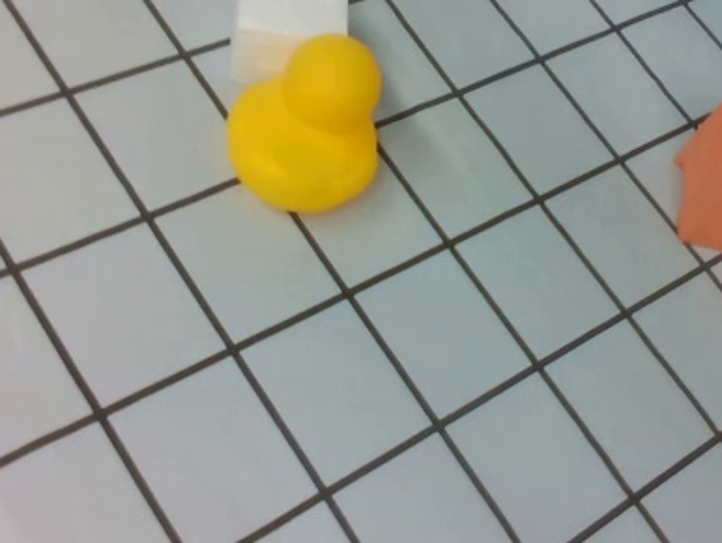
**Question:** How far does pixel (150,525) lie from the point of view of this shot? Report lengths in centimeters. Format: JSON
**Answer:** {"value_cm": 29.6}

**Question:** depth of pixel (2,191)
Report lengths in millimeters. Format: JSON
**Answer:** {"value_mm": 329}

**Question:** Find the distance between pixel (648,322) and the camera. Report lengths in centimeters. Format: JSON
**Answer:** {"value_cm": 36.0}

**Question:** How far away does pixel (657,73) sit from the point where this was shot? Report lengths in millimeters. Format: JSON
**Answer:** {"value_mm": 418}

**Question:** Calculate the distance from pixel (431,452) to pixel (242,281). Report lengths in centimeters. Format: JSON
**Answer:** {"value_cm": 7.4}

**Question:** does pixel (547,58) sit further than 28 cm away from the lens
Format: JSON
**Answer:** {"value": true}

